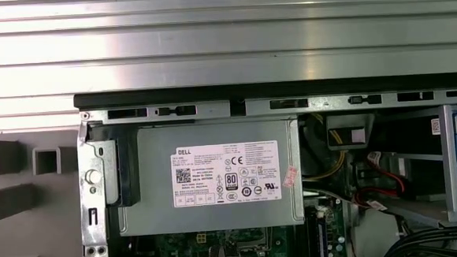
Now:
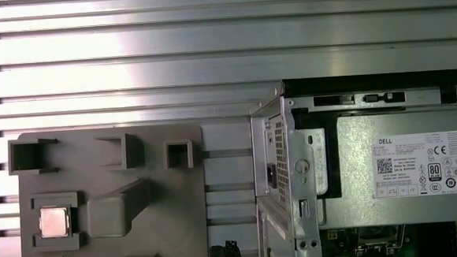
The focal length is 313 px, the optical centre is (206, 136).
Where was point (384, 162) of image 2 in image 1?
[182, 172]
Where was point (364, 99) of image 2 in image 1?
[156, 112]
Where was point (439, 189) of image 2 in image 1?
[235, 198]
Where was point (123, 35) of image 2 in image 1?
[9, 43]
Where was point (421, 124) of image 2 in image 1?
[220, 135]
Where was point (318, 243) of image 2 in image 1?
[106, 249]
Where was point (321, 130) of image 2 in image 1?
[112, 142]
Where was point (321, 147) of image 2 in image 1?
[112, 158]
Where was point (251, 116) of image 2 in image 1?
hidden
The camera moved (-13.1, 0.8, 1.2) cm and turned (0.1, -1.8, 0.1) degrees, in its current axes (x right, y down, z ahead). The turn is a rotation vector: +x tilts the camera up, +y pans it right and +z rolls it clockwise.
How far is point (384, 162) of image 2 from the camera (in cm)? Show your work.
In image 1: (182, 172)
Lens distortion: small
Corrected for the turn = (182, 172) rotated by (-0.1, 1.8, -0.1) degrees = (192, 173)
Disparity in x = 192 − 384 = -192 px
Pixels from centre = 192 − 206 = -14 px
Depth = (focal length × move right − pixels from centre × move ahead) ÷ disparity = (313 × (-13.1) − (-14) × 1.2) ÷ (-192) = (-4100.3 − (-16.8)) ÷ (-192) = -4083.5 ÷ (-192) = 21.3 cm
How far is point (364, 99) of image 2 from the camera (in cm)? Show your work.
In image 1: (156, 112)
Lens distortion: small
Corrected for the turn = (156, 112) rotated by (-0.1, 1.8, -0.1) degrees = (166, 113)
Disparity in x = 166 − 364 = -198 px
Pixels from centre = 166 − 206 = -40 px
Depth = (focal length × move right − pixels from centre × move ahead) ÷ disparity = (313 × (-13.1) − (-40) × 1.2) ÷ (-198) = (-4100.3 − (-48)) ÷ (-198) = -4052.3 ÷ (-198) = 20.5 cm
